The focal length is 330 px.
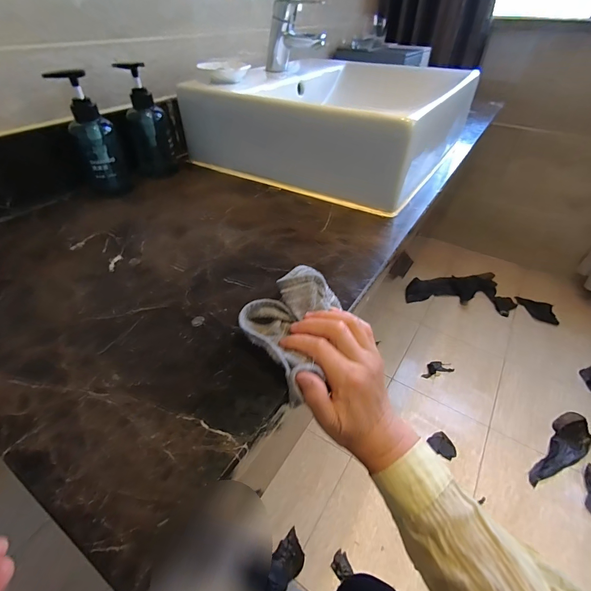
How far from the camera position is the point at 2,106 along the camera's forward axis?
1.414 feet

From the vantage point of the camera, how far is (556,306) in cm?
119.5

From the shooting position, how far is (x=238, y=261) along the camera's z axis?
39.7cm

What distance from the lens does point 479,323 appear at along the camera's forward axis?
1.168 metres

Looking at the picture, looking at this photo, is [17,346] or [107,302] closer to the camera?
[17,346]

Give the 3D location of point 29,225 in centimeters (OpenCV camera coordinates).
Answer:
(-35.6, -9.4, 44.3)

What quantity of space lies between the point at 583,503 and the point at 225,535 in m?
0.831

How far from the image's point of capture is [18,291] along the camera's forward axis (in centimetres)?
34.2

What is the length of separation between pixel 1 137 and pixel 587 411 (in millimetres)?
1405

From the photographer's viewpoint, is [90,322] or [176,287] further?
[176,287]

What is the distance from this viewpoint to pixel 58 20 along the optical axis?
0.435 metres

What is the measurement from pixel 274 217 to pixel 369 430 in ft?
1.025

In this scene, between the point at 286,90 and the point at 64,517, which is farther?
the point at 286,90

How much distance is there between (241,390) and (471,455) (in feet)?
2.769

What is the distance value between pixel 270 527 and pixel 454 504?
61.0cm

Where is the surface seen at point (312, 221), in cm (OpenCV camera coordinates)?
(2.4, -10.5, 46.9)

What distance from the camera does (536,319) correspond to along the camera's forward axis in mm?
1176

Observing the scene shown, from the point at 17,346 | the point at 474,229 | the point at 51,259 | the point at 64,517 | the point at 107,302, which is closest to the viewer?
the point at 64,517

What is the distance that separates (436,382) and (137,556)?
0.977 m

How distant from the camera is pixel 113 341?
0.300 meters

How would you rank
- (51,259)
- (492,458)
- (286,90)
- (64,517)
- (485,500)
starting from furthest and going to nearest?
(492,458) > (485,500) > (286,90) > (51,259) > (64,517)

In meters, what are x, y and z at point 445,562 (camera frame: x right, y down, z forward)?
(0.117, 0.207, 0.257)

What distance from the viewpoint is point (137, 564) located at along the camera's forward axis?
0.182 m
